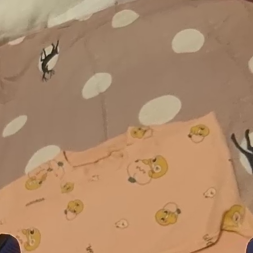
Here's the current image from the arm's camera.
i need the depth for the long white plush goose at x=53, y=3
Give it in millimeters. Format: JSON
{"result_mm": 777}
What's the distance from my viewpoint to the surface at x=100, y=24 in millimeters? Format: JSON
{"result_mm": 638}
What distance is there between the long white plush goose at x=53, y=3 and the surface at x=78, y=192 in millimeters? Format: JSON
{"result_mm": 656}
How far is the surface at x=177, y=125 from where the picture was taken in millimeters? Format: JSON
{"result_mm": 361}
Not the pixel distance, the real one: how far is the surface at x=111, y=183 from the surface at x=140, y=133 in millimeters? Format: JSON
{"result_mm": 83}
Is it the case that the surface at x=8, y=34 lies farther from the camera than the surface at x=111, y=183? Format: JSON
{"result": true}
